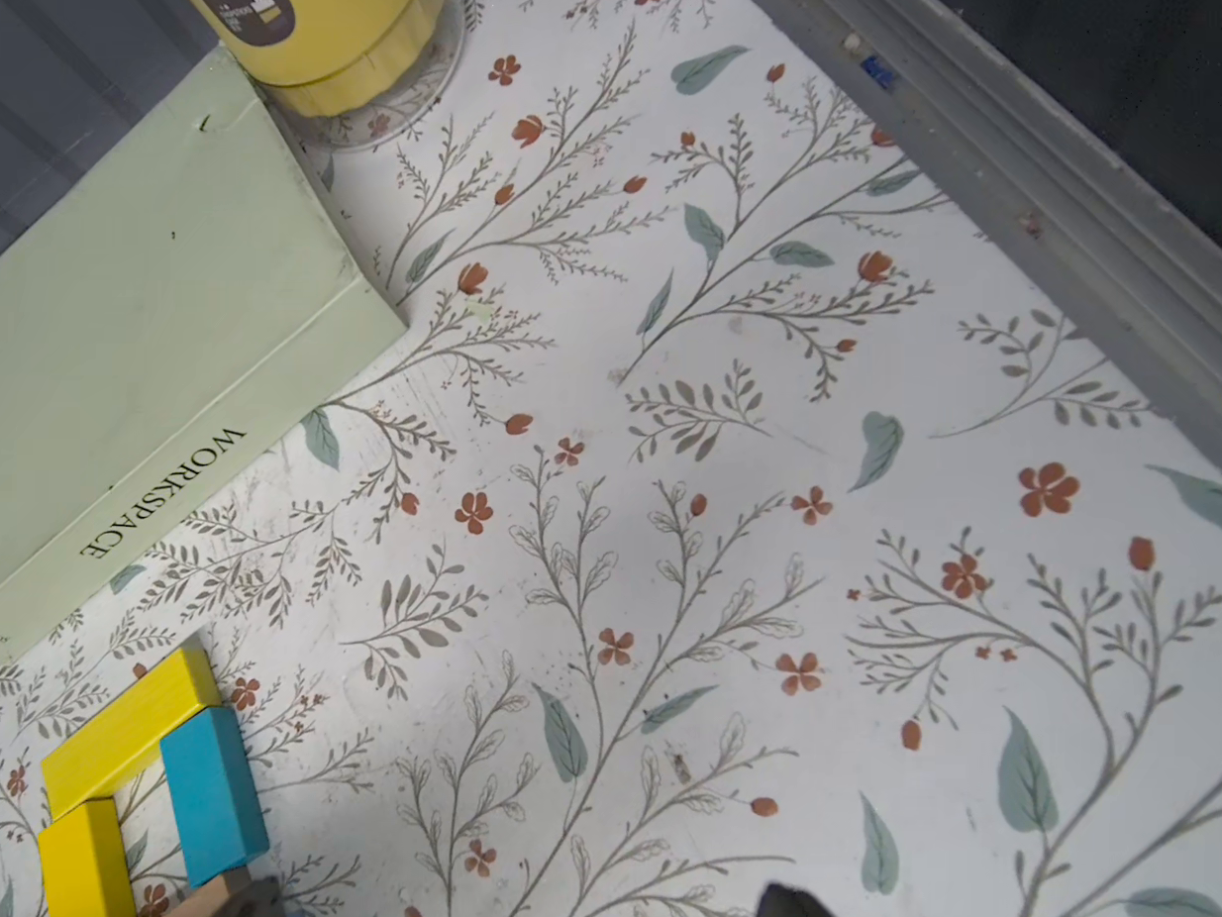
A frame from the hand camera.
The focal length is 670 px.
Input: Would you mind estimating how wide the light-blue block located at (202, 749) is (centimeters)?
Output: 3.5 cm.
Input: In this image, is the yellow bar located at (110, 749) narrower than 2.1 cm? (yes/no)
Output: No.
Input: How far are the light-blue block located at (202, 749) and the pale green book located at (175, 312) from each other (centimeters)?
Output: 18.6 cm.
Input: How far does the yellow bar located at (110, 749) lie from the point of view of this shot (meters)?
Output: 0.298 m.
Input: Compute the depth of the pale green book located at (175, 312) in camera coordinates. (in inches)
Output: 12.2 in.
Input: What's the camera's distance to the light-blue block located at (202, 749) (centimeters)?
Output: 28.1 cm.
